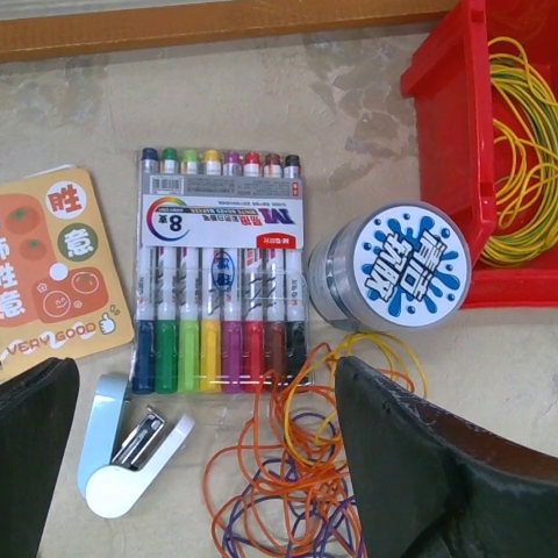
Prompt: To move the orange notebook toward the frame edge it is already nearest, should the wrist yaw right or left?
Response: Right.

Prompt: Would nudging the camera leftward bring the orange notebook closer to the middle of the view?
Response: Yes.

